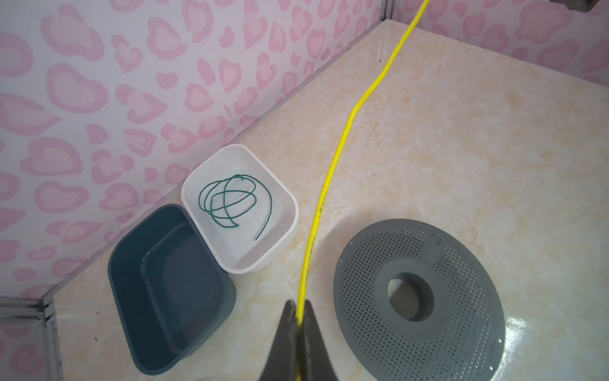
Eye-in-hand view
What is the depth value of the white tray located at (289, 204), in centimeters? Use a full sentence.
The white tray located at (289, 204) lies at roughly 40.3 centimeters from the camera.
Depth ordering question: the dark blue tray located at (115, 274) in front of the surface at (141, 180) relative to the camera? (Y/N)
Y
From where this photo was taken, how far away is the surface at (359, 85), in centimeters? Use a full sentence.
The surface at (359, 85) is at a depth of 56.4 centimeters.
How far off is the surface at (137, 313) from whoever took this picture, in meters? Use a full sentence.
Relative to the camera, the surface at (137, 313) sits at a depth of 0.362 meters.
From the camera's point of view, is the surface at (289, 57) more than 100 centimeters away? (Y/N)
N
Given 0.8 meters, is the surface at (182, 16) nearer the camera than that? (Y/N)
Y
